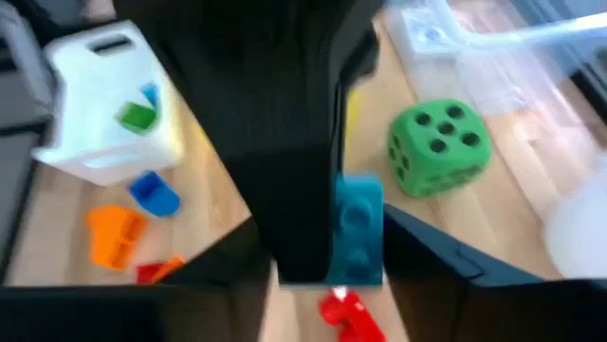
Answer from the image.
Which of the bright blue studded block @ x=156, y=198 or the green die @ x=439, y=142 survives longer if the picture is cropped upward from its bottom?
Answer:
the green die
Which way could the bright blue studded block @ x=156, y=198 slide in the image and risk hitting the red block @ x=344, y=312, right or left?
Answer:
right
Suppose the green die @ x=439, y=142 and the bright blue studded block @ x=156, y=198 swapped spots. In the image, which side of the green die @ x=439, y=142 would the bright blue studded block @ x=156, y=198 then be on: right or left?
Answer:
right
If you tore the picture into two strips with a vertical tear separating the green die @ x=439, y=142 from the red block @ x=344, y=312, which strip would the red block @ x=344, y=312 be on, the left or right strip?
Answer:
left
